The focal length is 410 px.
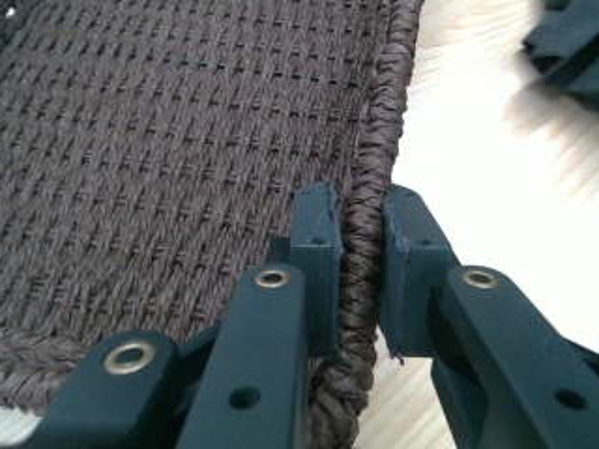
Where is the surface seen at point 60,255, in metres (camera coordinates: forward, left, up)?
(0.198, 0.111, -0.014)

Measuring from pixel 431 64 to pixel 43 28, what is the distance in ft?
0.808

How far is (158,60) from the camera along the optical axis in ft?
0.799

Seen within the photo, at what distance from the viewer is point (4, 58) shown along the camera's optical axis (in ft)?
0.834

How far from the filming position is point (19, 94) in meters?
0.242

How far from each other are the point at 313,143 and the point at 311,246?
0.134 meters

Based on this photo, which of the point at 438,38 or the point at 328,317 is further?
the point at 438,38

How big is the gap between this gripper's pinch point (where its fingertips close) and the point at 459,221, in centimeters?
12.6

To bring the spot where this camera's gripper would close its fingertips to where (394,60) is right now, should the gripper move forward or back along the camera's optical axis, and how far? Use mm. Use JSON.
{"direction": "forward", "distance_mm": 36}

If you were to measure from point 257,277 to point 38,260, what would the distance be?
0.165 metres

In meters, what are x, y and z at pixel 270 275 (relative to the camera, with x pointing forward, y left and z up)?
(0.080, 0.005, -0.010)

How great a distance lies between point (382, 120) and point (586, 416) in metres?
0.104

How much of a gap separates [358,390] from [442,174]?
0.168 metres

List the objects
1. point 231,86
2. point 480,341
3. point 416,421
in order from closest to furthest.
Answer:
point 480,341
point 416,421
point 231,86

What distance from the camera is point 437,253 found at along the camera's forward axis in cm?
8.1

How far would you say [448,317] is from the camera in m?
0.074

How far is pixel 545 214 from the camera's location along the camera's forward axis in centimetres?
21.4

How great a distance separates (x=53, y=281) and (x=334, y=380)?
15.8 centimetres

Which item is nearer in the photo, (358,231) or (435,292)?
(435,292)

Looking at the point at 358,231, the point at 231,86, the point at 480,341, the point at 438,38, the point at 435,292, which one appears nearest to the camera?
the point at 480,341

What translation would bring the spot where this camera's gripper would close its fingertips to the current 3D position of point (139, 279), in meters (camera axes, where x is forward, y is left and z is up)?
(0.078, 0.090, -0.023)

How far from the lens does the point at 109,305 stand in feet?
0.607

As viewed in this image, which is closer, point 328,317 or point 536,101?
point 328,317

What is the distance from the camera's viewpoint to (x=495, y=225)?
0.213 m

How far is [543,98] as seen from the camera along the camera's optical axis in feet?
0.801

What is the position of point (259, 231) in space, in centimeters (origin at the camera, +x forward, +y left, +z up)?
(19.2, 1.8, -0.3)

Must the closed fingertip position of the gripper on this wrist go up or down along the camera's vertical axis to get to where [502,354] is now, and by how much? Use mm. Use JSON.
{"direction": "down", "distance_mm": 17}
